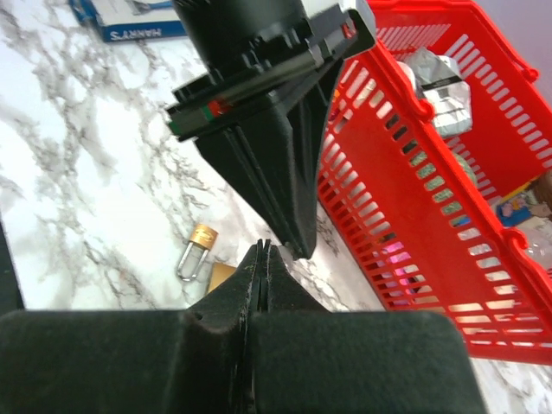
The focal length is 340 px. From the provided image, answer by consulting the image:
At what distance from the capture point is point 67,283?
0.352 m

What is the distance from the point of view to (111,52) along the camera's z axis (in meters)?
0.493

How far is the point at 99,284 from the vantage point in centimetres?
36.4

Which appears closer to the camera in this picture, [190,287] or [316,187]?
[316,187]

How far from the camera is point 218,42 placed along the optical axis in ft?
0.483

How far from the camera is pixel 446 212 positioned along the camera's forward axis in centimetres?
35.7

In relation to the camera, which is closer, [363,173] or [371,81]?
[371,81]

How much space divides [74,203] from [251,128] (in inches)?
13.00

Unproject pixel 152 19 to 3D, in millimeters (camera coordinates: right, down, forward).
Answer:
(-186, -283, 509)

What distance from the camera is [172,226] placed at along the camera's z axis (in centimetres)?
42.5

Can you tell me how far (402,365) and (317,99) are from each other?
173 millimetres

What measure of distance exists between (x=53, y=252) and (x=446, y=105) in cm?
54.0

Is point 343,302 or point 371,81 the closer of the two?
point 371,81

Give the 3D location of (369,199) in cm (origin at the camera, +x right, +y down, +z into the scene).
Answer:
(12.1, -1.0, 44.3)

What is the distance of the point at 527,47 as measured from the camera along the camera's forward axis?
0.531m

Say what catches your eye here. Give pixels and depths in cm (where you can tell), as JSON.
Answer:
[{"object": "small padlock", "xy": [196, 250], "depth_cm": 42.6}, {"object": "bigger brass padlock", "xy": [220, 274]}]

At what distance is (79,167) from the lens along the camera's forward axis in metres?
0.406

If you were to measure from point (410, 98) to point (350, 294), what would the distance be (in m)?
0.289
